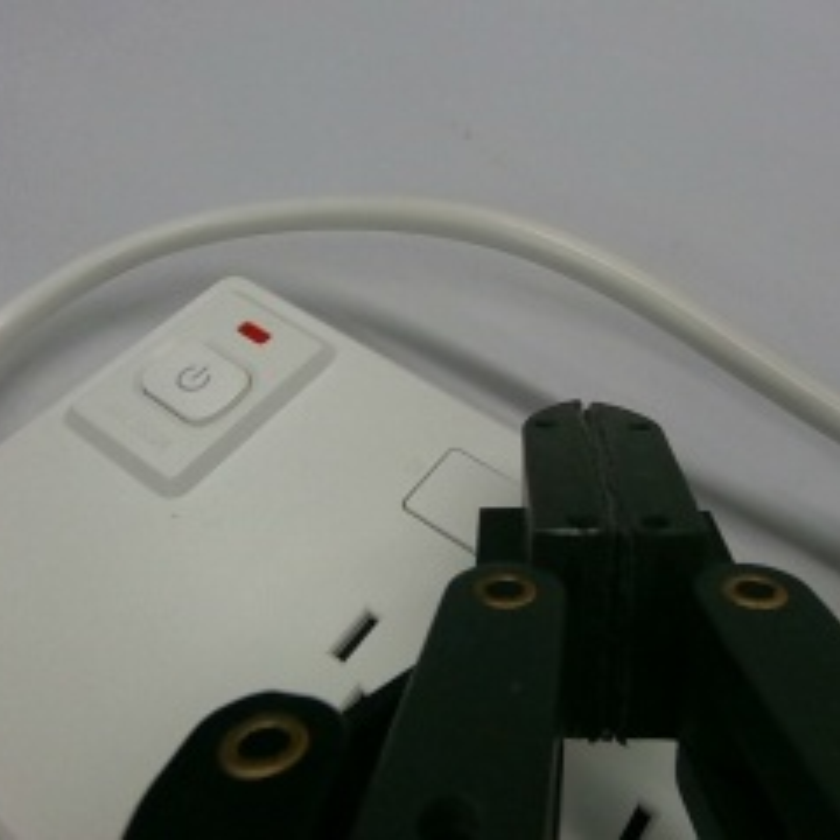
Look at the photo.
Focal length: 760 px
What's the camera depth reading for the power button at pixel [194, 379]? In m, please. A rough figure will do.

0.13 m

